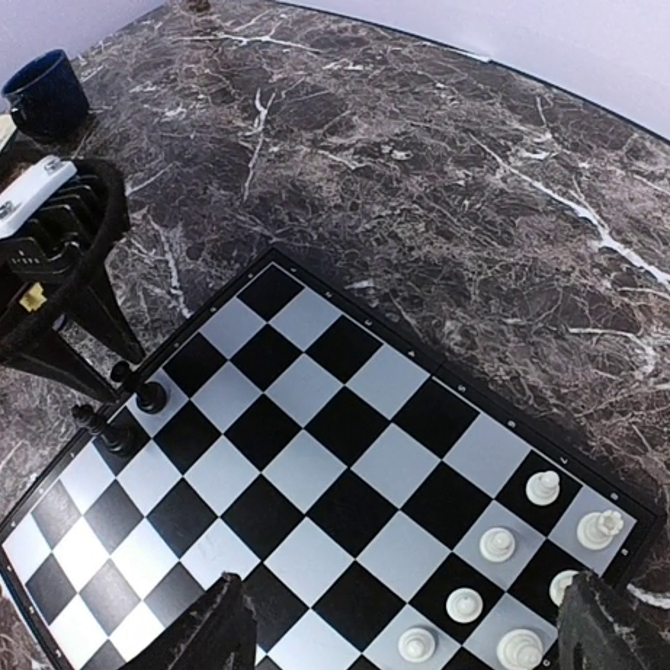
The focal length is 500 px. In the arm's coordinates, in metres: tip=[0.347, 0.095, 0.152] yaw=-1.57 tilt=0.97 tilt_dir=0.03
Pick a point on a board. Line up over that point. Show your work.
Board: at (320, 461)
Going straight down, the gripper lands at: (421, 607)
Offset right in the image ≈ -0.049 m
Offset up in the image ≈ 0.071 m
Image right, in the arm's axes = (cos(yaw), sin(yaw)) = (cos(-1.57), sin(-1.57)) = (0.001, -1.000)
Image up, in the arm's axes = (-sin(yaw), cos(yaw)) = (1.000, 0.001)
Move = offset right × image right + offset up × image up = -0.049 × (0.001, -1.000) + 0.071 × (1.000, 0.001) = (0.071, 0.049) m
New position = tip + move = (0.347, 0.095) + (0.071, 0.049) = (0.418, 0.144) m
Length of the move = √(0.071² + 0.049²) = 0.086 m
Lined up already (within 0.02 m)? 0.086 ≥ 0.02, so no
